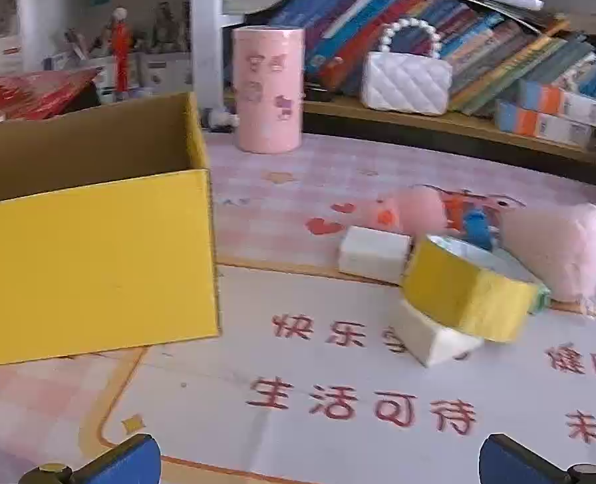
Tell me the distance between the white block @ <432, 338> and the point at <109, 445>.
Roughly 20.2 cm.
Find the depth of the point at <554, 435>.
Roughly 25.2 cm.
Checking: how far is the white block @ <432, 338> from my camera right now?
Roughly 29.6 cm.
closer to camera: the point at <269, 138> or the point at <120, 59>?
The point at <269, 138>.
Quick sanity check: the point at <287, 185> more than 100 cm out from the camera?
Nope.
